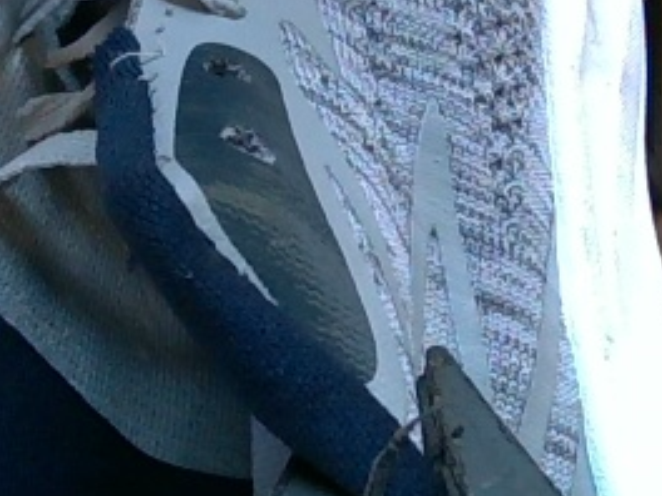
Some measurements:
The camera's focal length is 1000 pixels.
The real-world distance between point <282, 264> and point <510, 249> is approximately 50 millimeters.
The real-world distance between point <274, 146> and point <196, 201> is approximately 16 millimeters.
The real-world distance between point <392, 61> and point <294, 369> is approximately 60 millimeters.
